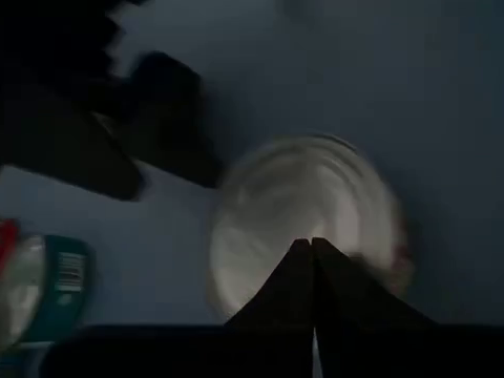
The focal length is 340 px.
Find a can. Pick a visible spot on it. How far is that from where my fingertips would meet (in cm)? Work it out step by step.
Where the fingertips would meet: at (308, 248), depth ~ 10.9 cm
Can: at (43, 288), depth ~ 23.5 cm
Ahead = object depth - fingertip depth = 23.5 - 10.9 = 12.6 cm
Right of the fingertips ~ -17.2 cm
Down from the fingertips ~ 5.0 cm
Total distance = sqrt(ahead**2 + right**2 + down**2) = sqrt(12.6**2 + (-17.2)**2 + 5.0**2) = 21.9 cm
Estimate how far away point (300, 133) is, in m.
0.190
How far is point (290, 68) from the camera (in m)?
0.209
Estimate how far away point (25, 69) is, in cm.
11.3
